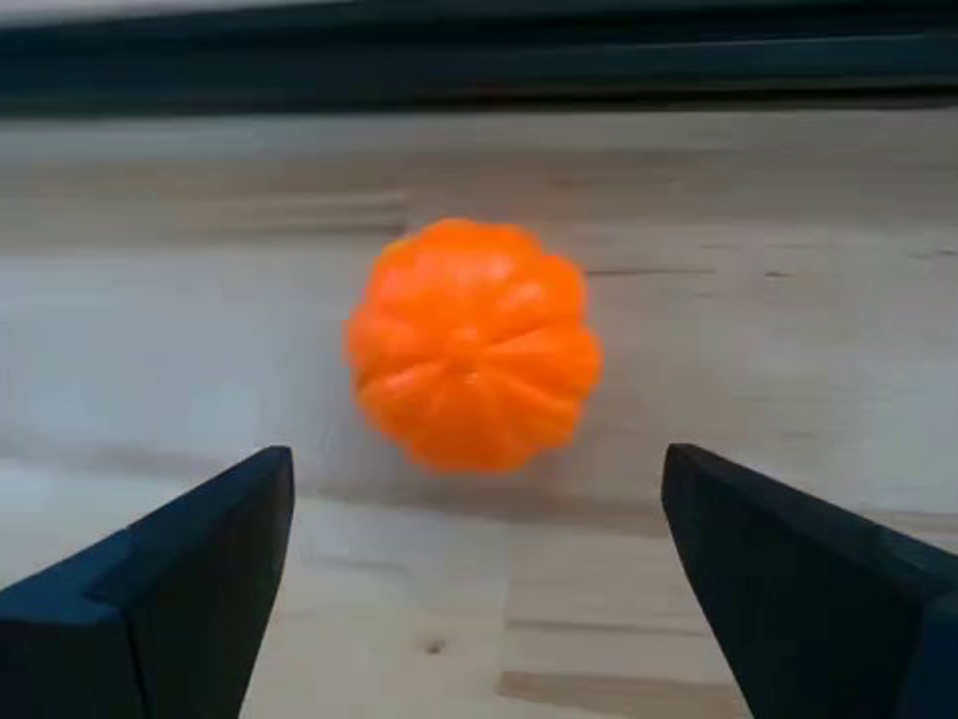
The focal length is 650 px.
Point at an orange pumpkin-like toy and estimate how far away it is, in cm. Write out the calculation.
Location: (472, 344)
Opposite edges: (346, 346), (599, 346)
Size in pixels = 599 - 346 = 253 px
True size ≈ 5.0 cm
Depth = focal length * true size / size in pixels = 650 * 5.0 / 253 = 12.8 cm
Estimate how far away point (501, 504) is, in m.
0.157
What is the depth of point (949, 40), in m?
0.125
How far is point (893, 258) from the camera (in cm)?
13.8
